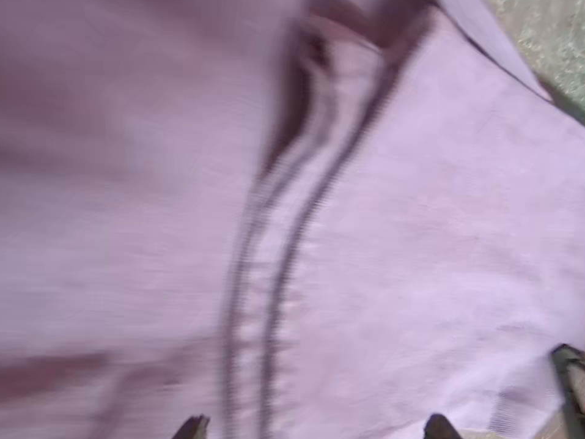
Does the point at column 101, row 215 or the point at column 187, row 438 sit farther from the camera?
point at column 101, row 215
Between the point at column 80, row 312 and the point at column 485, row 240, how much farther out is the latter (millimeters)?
87
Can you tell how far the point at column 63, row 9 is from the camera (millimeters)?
112
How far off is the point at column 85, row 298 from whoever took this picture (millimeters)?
140
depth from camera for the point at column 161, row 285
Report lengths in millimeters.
149
